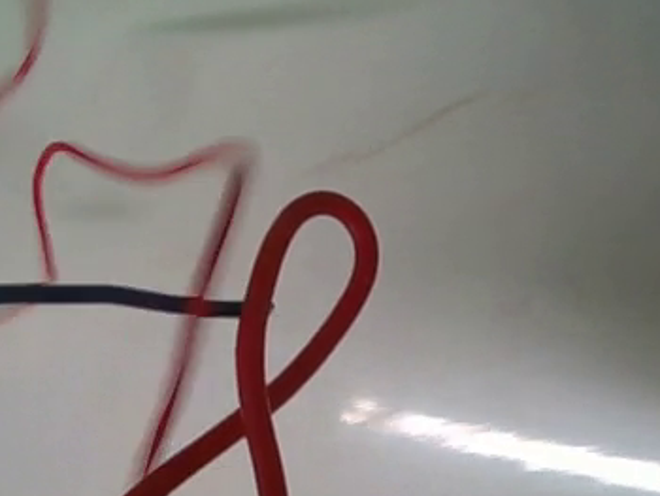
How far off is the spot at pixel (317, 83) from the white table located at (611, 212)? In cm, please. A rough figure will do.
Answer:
6
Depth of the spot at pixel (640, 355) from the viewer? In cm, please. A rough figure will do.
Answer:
11
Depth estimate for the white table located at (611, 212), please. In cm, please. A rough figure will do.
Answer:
11
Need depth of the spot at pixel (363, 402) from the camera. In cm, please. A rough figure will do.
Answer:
14
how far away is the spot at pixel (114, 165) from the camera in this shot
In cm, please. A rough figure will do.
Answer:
17
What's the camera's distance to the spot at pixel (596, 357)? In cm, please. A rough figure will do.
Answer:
12
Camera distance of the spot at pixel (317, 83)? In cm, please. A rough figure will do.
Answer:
13
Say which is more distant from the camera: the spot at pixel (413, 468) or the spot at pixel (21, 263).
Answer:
spot at pixel (21, 263)
